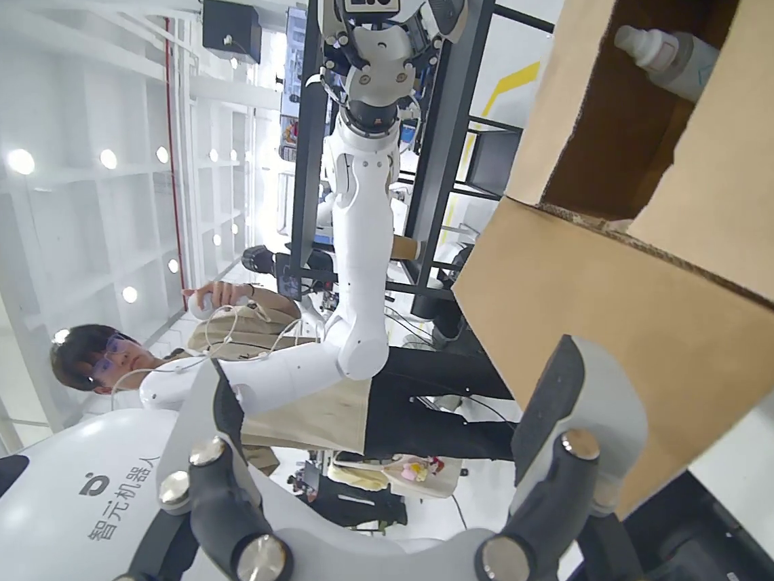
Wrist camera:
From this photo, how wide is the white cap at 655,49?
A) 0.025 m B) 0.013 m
A)
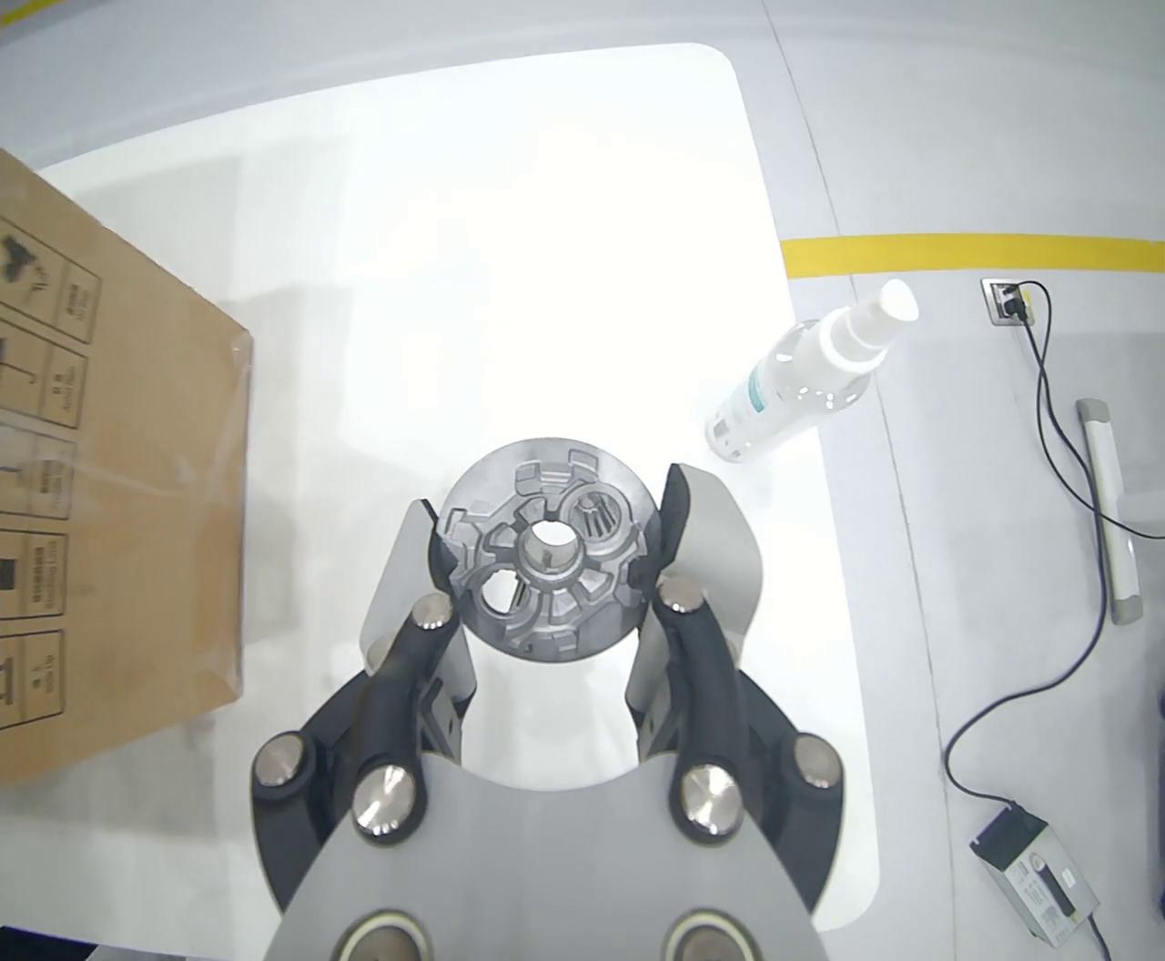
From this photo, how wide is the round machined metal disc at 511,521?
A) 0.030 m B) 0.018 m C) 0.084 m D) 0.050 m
D)
